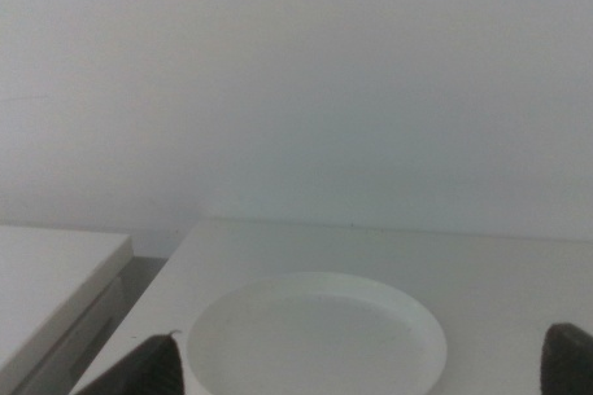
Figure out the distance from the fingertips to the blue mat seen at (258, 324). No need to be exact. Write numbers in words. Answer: Not in the image.
Point to a white bowl. Answer: (360, 345)
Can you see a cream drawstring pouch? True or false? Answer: False.
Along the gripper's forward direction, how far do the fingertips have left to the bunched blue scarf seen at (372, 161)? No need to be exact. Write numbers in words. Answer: Bunched blue scarf not found.
